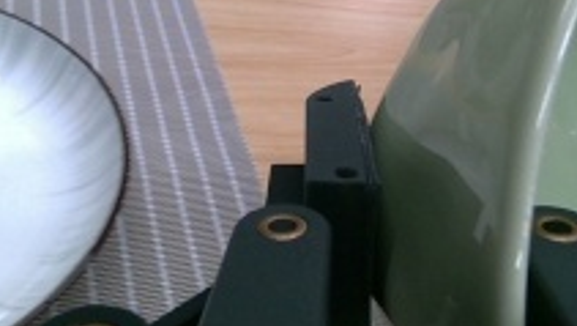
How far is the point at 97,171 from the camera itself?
228mm

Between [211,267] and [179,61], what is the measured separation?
0.419ft

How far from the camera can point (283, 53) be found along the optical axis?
1.163ft

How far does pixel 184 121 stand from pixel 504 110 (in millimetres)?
241

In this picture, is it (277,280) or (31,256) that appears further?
(31,256)

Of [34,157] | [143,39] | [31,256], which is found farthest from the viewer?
[143,39]

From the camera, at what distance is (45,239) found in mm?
216

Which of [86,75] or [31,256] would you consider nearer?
[31,256]

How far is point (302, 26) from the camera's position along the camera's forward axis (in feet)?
1.25

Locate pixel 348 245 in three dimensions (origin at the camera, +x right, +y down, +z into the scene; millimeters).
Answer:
(8, 11, 80)

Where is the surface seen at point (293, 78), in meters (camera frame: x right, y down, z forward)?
(0.004, -0.049, 0.340)

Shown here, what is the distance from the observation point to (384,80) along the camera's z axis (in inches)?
14.39

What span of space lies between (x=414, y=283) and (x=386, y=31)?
1.166ft

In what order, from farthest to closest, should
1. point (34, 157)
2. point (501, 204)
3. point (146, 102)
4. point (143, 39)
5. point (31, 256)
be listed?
point (143, 39)
point (146, 102)
point (34, 157)
point (31, 256)
point (501, 204)

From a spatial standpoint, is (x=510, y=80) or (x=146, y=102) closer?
(x=510, y=80)

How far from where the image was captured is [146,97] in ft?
0.97

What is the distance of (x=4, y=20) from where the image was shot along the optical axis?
25.7 cm

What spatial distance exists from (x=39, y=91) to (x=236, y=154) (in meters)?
0.09

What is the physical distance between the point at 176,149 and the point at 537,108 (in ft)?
0.76

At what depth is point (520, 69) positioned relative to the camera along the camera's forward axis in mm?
59

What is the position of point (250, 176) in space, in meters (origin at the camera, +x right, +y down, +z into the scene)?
(-0.017, 0.006, 0.278)

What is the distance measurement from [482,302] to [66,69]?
0.23 metres

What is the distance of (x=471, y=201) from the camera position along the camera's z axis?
0.204 feet
